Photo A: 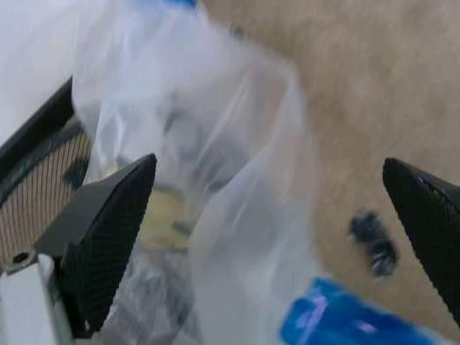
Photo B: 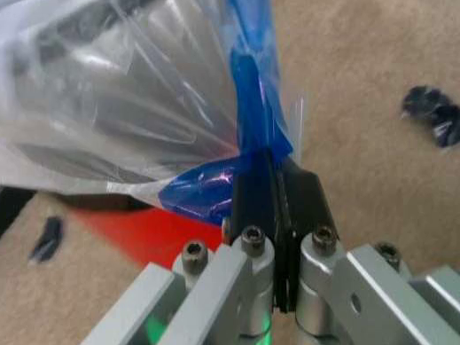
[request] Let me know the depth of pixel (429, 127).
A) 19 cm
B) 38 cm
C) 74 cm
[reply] B)
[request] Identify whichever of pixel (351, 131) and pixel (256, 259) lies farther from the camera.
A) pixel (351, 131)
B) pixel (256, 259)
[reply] A)
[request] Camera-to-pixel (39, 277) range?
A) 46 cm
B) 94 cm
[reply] A)
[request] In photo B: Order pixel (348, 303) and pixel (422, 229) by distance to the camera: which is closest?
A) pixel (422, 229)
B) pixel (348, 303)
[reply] B)
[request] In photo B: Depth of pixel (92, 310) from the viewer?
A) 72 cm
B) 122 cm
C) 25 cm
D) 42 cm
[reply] D)
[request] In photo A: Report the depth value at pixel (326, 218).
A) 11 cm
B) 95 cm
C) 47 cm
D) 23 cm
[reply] C)
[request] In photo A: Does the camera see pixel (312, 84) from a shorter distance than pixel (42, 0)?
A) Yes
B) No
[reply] B)
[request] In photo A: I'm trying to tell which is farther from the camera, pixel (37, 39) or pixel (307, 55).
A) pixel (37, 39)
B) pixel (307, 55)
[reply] B)
